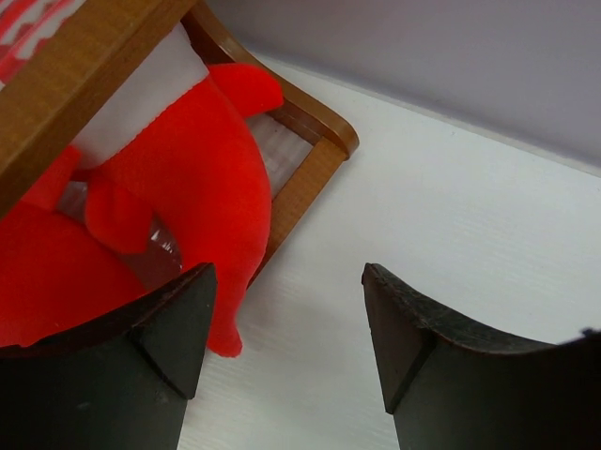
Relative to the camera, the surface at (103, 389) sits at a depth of 6.8 cm.
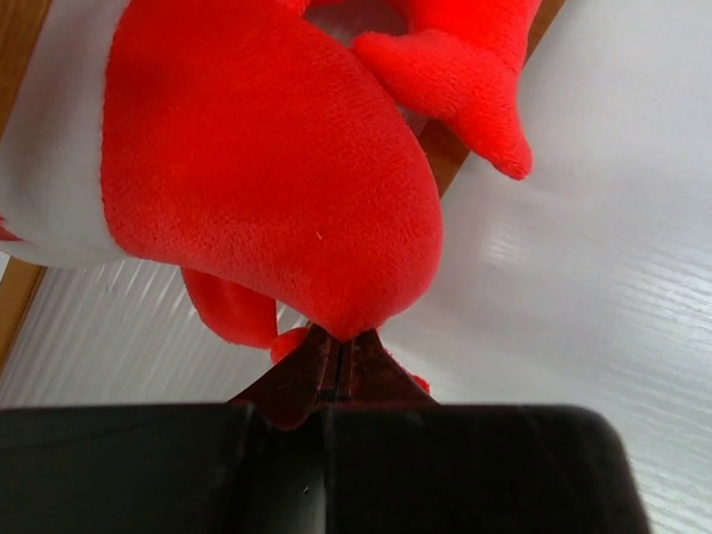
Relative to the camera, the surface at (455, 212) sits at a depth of 20.3 cm.
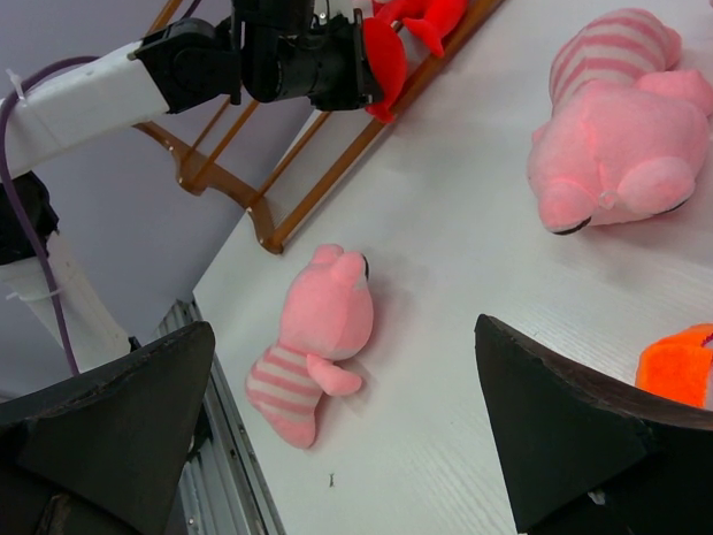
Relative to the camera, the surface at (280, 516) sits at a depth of 44.0 cm.
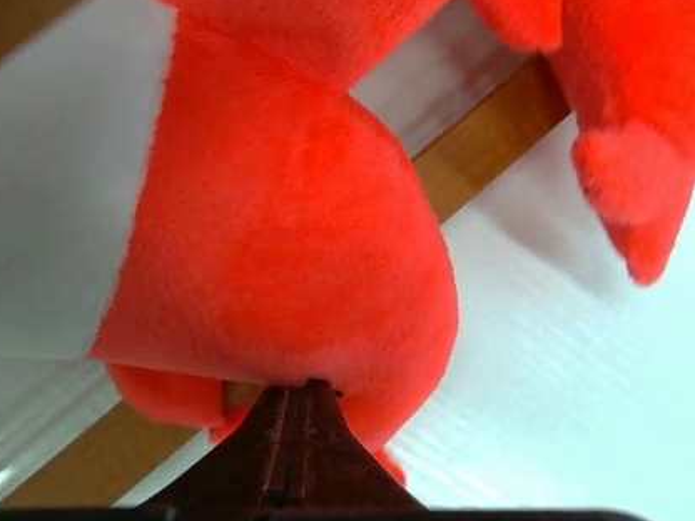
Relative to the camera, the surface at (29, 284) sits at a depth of 9.8 cm.
